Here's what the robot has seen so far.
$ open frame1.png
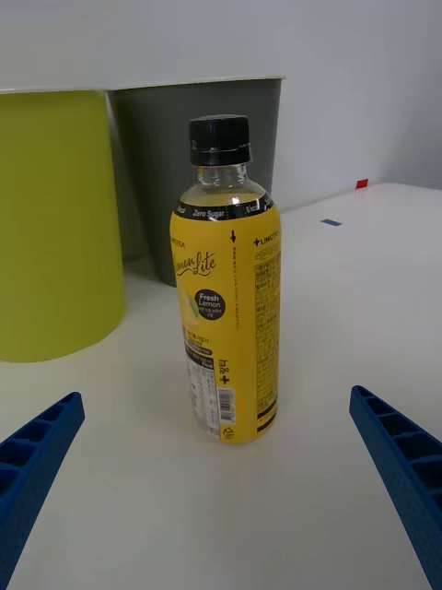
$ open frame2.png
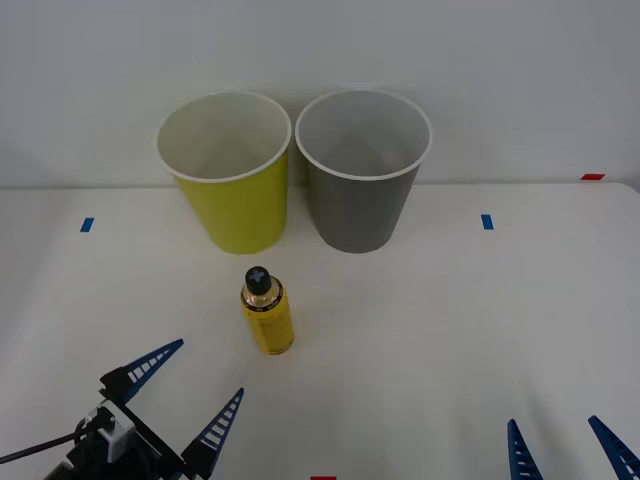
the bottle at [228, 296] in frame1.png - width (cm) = 6.0
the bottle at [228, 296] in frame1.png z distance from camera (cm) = 19.3
